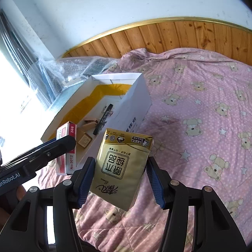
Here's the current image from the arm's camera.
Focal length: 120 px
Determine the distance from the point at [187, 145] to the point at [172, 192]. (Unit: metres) The distance is about 0.236 meters.
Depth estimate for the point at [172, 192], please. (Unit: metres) The depth is 0.068 meters.
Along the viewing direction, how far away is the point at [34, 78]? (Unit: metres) Approximately 0.710 meters.
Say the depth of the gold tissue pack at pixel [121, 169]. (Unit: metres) About 0.101 meters from the camera.
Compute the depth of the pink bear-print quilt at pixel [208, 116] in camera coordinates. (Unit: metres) About 0.289 meters from the camera.
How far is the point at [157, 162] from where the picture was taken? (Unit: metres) Maybe 0.274 meters.
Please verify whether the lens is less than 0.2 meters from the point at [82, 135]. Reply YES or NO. NO.
